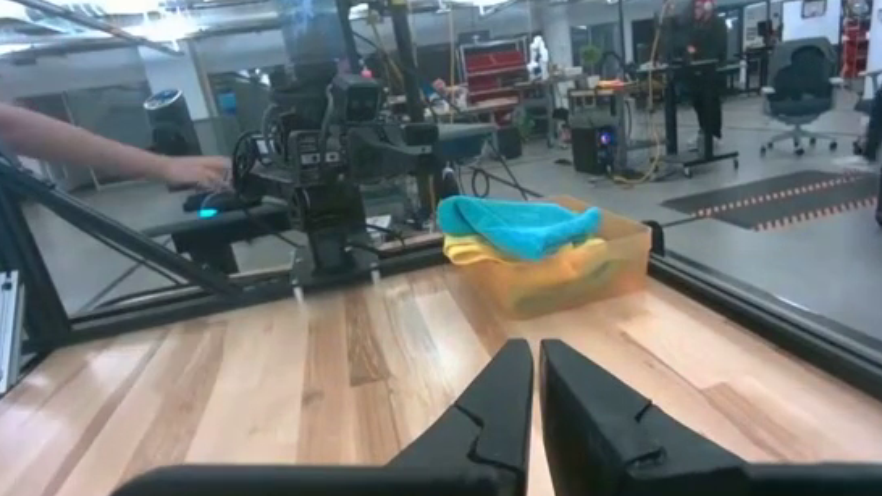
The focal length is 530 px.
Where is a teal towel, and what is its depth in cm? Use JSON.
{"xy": [525, 226], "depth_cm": 58.6}
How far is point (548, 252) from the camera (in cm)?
55.4
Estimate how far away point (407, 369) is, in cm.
49.5
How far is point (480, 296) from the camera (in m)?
0.64
